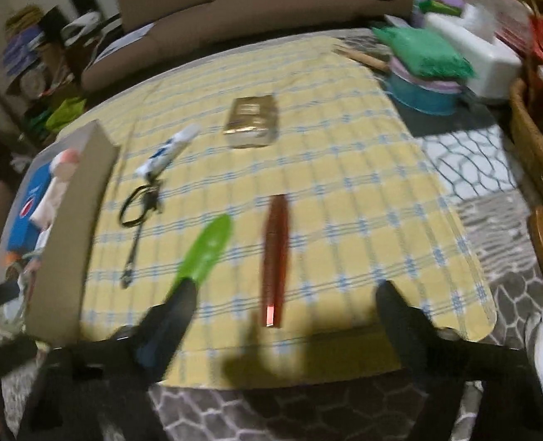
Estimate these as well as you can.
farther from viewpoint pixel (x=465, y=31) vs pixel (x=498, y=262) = pixel (x=465, y=31)
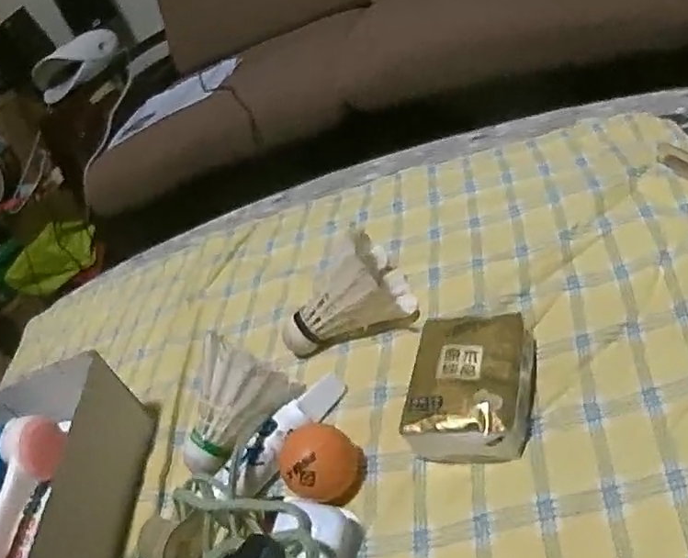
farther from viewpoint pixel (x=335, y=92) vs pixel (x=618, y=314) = pixel (x=335, y=92)
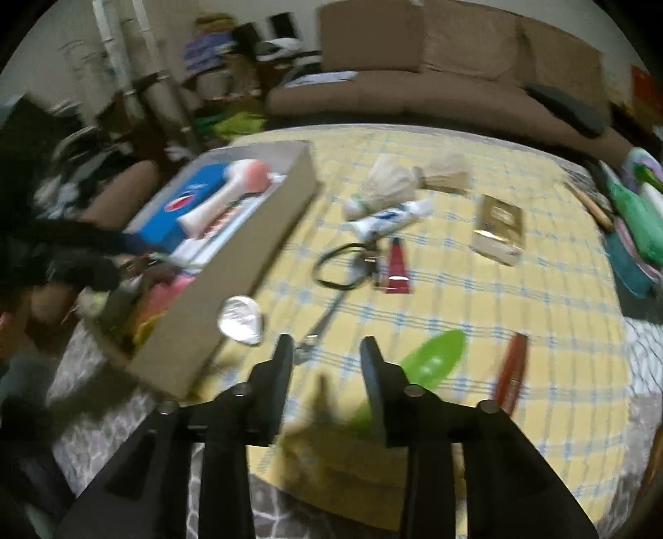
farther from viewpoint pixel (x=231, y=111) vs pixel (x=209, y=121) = pixel (x=209, y=121)
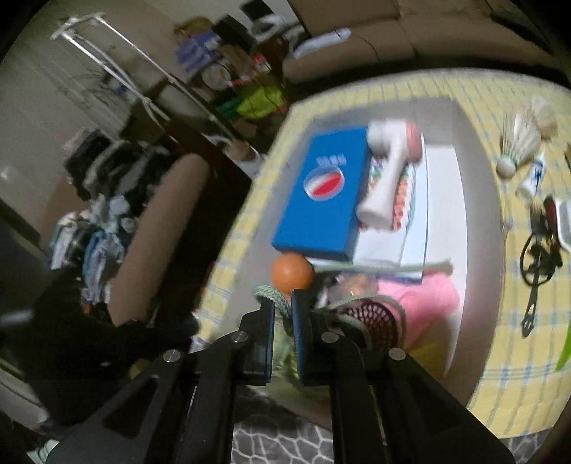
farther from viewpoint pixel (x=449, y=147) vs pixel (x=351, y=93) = pixel (x=351, y=93)
